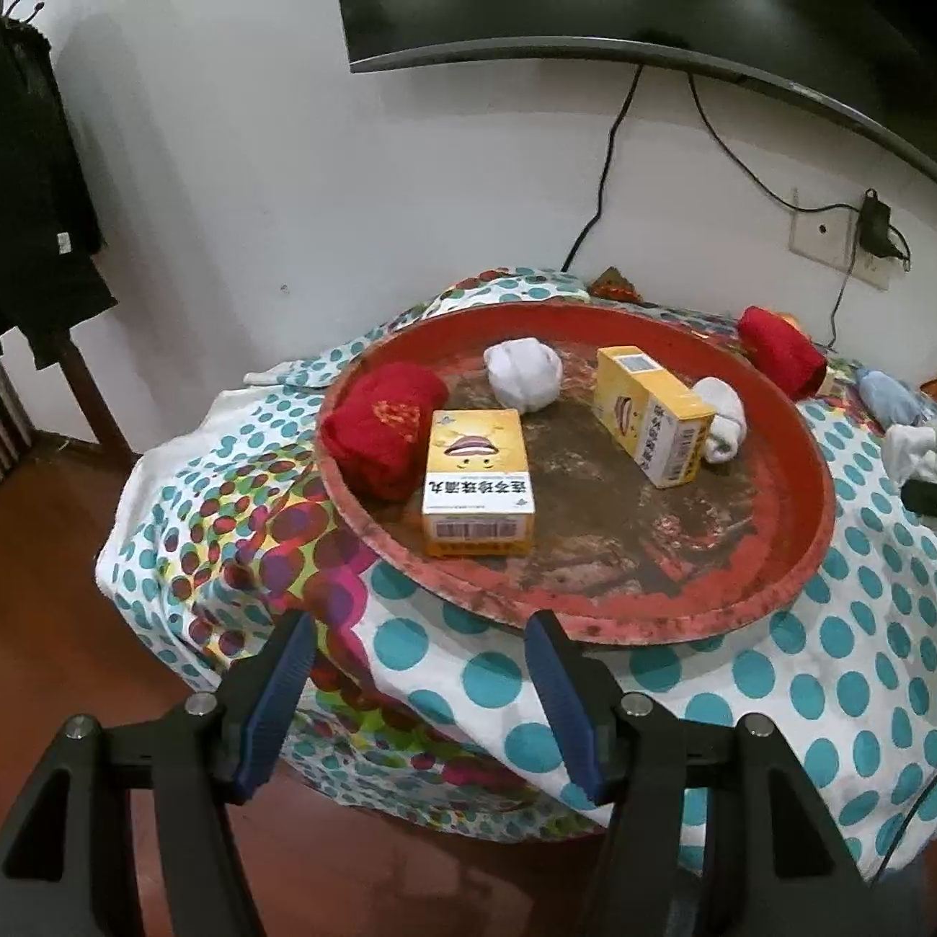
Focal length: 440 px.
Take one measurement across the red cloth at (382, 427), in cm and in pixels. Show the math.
Actual size ≈ 5.4 cm
Edges: (332, 412), (428, 441)
Size in pixels = √((428 - 332)² + (441 - 412)²) = 100 px
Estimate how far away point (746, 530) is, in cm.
20.2
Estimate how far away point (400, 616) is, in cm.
19.6
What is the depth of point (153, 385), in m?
0.994
